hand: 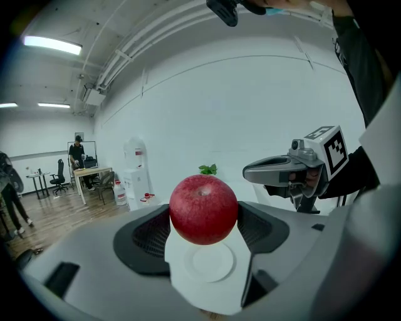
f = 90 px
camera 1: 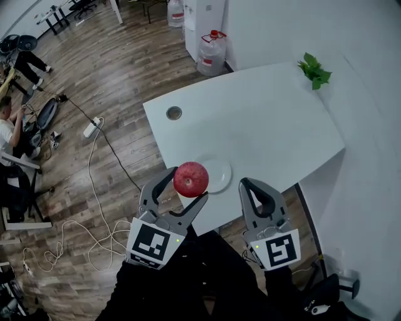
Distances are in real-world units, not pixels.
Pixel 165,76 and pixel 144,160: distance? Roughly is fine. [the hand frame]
Approx. 141 cm.
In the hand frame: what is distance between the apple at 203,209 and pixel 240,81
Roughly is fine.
Approx. 122 cm.
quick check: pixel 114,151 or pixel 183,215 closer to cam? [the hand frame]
Pixel 183,215.
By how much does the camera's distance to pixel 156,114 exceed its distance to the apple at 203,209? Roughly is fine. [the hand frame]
Approx. 119 cm.
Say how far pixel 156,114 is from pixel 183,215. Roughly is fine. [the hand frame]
Approx. 154 cm.
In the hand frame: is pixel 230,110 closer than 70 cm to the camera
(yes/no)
No.
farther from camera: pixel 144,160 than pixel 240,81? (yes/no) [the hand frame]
Yes.
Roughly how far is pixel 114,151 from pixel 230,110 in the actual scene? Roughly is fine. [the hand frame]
Approx. 274 cm.
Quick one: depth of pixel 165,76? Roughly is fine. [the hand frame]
Approx. 115 cm.
